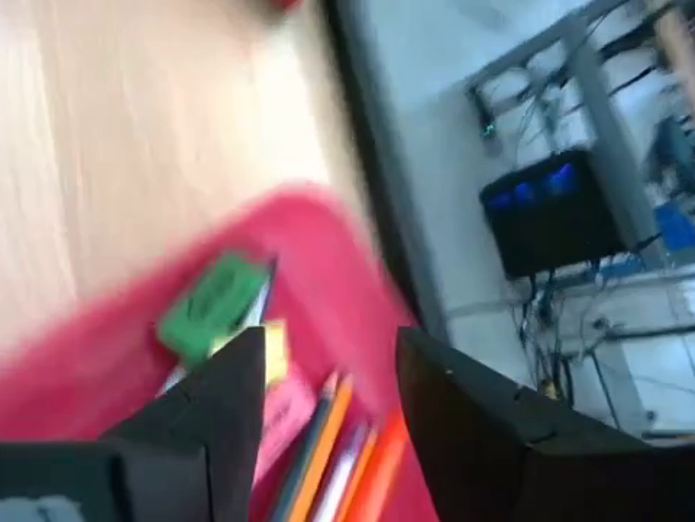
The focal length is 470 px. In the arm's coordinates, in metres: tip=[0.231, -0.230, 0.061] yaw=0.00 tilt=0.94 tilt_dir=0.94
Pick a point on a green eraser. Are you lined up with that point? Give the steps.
Green eraser: at (210, 303)
Spot straight below the gripper: (176, 373)
Gap right in the picture ≈ 0.005 m
Gap up in the picture ≈ 0.024 m
Picture right, in the arm's axes = (cos(yaw), sin(yaw)) = (cos(0.00), sin(0.00)) = (1.000, 0.000)
Picture up, in the arm's axes = (-sin(yaw), cos(yaw)) = (0.000, 1.000)
Move = gap right × picture right + gap up × picture up = 0.005 × (1.000, 0.000) + 0.024 × (0.000, 1.000) = (0.005, 0.024) m
Goal = tip + move = (0.231, -0.230) + (0.005, 0.024) = (0.236, -0.206) m
Length of the move = √(0.005² + 0.024²) = 0.025 m
Lined up (within 0.02 m)? 0.025 ≥ 0.02, so no
